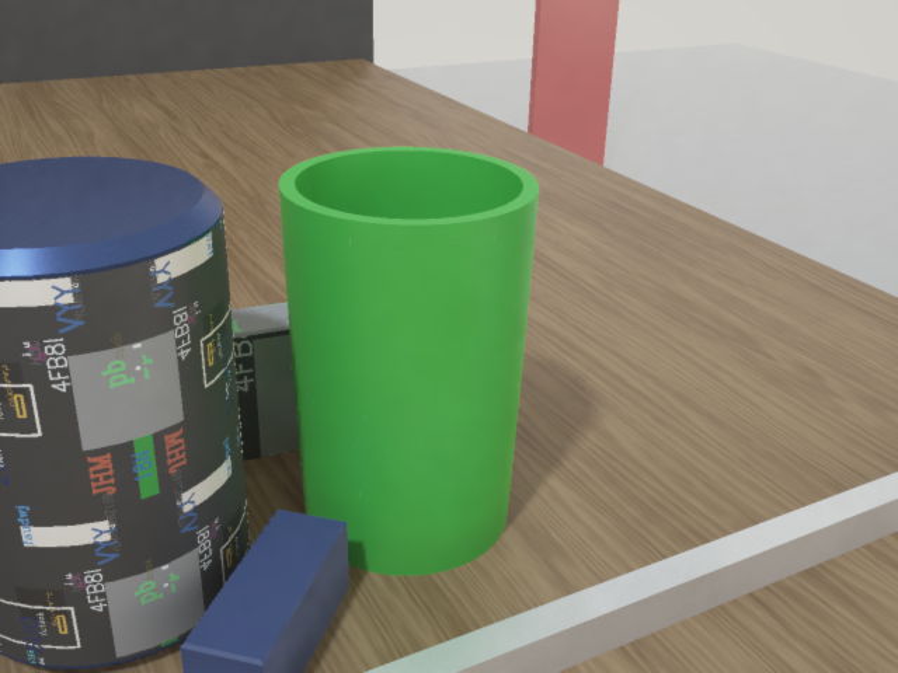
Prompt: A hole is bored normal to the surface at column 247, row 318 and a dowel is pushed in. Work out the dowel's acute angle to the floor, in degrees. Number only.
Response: 90

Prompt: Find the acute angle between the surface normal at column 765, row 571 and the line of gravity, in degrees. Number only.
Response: 90

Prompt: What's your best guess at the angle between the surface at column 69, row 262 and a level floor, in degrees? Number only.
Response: 45

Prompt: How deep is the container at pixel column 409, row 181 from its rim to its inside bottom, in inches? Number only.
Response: 4

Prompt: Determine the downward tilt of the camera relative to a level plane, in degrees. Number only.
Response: 26

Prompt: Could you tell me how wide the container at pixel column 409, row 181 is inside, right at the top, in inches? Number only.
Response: 2

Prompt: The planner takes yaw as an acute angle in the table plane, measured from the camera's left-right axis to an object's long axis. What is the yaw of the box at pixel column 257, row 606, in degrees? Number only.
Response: 75

